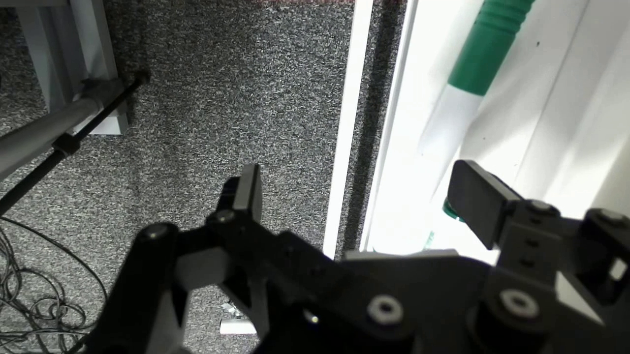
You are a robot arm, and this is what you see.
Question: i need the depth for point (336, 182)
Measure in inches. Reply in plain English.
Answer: Seen from the camera, point (336, 182) lies at a depth of 36 in.

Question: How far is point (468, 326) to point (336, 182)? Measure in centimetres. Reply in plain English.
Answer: Measured point to point, point (468, 326) and point (336, 182) are 84 cm apart.

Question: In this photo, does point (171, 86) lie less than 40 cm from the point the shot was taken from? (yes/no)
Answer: no

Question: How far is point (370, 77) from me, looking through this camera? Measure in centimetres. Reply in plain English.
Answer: In camera coordinates, point (370, 77) has a depth of 80 cm.

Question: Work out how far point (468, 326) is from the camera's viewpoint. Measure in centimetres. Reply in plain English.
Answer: The distance from the camera to point (468, 326) is 8 cm.

